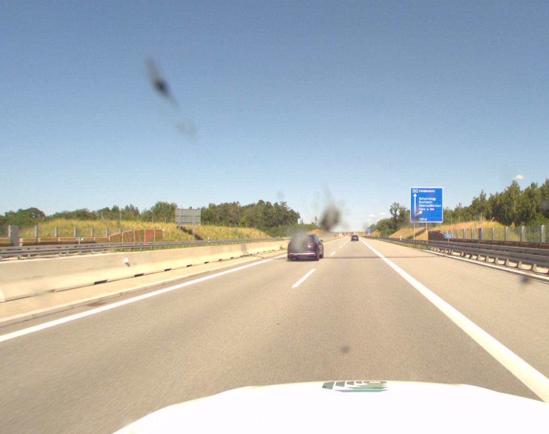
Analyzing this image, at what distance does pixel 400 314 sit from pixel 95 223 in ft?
147

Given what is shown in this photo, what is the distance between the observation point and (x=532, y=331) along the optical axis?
17.4ft

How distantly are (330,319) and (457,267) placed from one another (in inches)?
440

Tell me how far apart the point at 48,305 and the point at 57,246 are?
24.1 metres

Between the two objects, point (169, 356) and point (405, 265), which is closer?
point (169, 356)

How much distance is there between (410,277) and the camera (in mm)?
12960

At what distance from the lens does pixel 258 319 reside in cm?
718

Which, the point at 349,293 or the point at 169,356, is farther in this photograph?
the point at 349,293

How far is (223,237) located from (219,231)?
3.13 metres

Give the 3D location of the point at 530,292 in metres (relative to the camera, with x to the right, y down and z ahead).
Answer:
(6.34, 1.84, 8.73)

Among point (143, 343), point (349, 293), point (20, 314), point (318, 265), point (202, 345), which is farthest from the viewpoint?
point (318, 265)

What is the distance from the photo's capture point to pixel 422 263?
18.6m

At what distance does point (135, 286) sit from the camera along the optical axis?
40.5 ft

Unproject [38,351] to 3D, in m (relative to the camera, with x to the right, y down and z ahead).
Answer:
(-3.06, 1.79, 5.94)

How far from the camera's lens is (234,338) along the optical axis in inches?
235

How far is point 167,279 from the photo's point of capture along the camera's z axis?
45.5ft

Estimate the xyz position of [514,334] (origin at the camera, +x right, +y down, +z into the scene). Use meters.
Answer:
(3.52, 1.70, 5.20)

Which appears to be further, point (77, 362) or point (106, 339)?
point (106, 339)

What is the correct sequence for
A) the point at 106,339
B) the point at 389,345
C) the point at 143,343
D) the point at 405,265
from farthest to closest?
1. the point at 405,265
2. the point at 106,339
3. the point at 143,343
4. the point at 389,345

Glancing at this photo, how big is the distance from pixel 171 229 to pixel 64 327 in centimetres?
5371

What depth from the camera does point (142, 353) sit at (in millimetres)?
5537

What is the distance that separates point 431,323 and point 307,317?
2216mm

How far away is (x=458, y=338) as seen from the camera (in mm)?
5255
